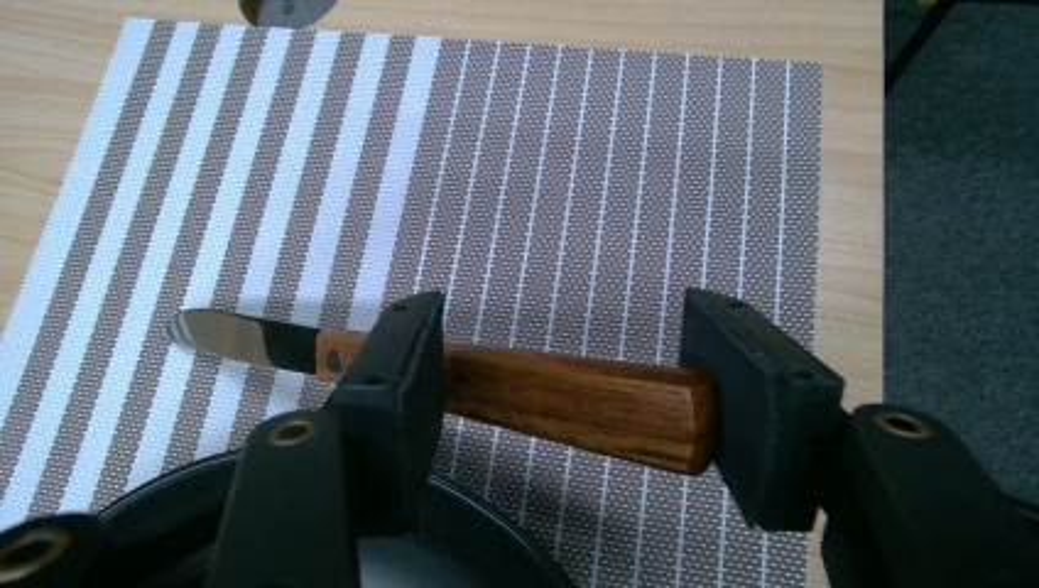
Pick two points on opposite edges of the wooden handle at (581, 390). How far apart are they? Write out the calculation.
Physical size ≈ 1.5 cm
Edge pixels: (575, 445), (585, 360)
Apparent size = √((585 - 575)² + (445 - 360)²) = 86 px
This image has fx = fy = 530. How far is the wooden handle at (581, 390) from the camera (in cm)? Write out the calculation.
Distance from the camera = focal length · physical size / apparent size = 530 · 1.5 / 86 = 9.2 cm
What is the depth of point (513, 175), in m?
0.205
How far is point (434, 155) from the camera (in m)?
0.210
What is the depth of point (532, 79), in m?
0.215
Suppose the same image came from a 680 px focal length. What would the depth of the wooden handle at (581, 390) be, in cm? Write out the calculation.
Distance from the camera = focal length · physical size / apparent size = 680 · 1.5 / 86 = 11.9 cm
